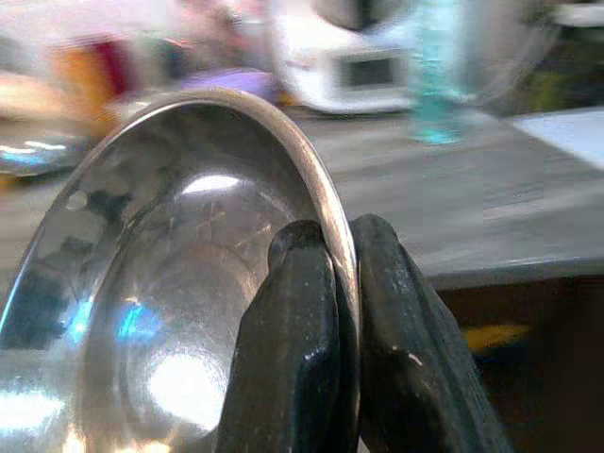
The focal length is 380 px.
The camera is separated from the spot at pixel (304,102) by 0.61 m.
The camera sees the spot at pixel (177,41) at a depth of 0.80 m.
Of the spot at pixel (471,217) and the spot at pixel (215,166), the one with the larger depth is the spot at pixel (471,217).
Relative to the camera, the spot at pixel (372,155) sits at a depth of 0.48 m.
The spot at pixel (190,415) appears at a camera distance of 0.14 m.
